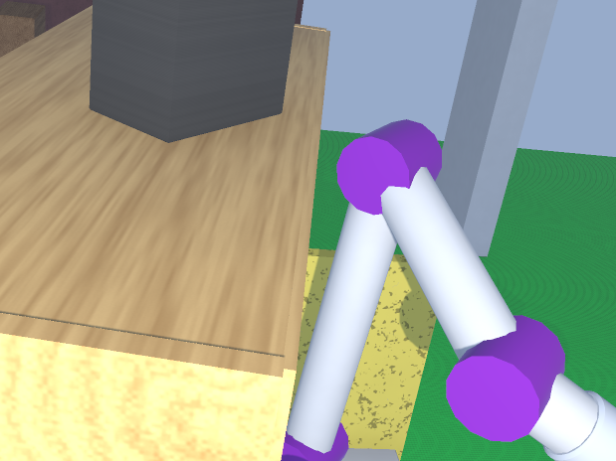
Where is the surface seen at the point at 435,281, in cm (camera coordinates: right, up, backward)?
(10.5, -4.2, -65.9)

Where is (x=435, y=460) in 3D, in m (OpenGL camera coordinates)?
(0.382, -0.692, -2.412)

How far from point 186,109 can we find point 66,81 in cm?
10.0

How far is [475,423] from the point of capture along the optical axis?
0.617 meters

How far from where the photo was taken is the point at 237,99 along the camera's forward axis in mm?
393

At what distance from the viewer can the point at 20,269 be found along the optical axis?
245 millimetres

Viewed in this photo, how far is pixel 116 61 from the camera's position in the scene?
368 millimetres

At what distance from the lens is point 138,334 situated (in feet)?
0.733

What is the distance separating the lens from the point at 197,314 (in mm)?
237

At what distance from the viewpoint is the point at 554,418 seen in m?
0.618

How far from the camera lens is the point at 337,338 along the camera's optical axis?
31.46 inches

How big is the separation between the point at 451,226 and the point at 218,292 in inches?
17.85

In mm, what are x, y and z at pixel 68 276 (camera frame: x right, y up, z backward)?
(-75, -14, -245)

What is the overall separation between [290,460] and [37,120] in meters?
0.594

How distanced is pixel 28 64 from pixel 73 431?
0.282 m

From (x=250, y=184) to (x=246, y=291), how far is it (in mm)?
90

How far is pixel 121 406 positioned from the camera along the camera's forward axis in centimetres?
22.1

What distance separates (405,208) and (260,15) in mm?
335
